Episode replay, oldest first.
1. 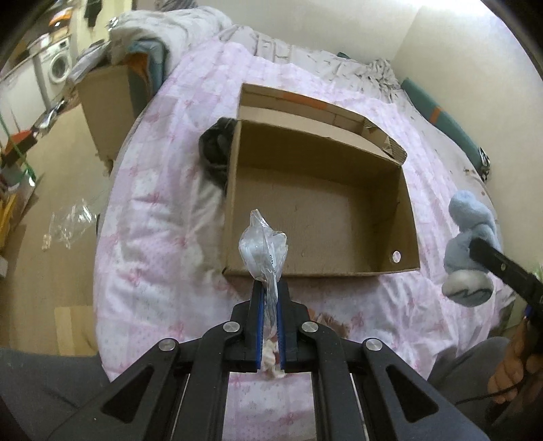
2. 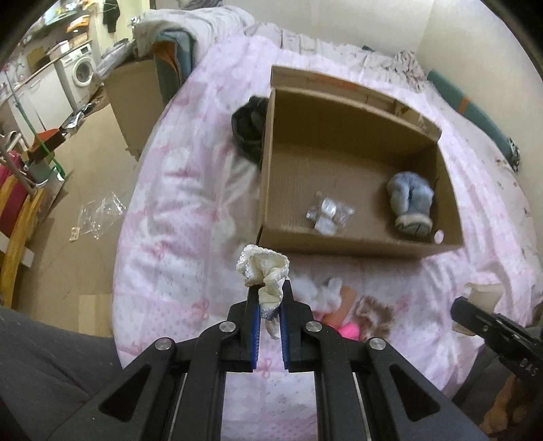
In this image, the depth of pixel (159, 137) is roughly 13.2 inches.
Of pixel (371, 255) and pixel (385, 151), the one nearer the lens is pixel (371, 255).
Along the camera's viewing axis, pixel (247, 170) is 12.4 inches out.
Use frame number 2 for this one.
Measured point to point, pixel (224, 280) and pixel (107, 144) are 59.6 inches apart.
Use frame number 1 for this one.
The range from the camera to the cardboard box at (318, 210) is 13.7 inches.
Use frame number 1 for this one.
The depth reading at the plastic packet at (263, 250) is 4.6 inches.
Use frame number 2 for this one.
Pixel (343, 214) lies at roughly 11.1 inches from the camera.
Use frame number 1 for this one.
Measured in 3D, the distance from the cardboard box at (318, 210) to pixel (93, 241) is 36.0 inches.
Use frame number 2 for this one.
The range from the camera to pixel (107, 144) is 41.1 inches.
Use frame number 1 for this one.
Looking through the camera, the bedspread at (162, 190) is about 11.6 inches away.
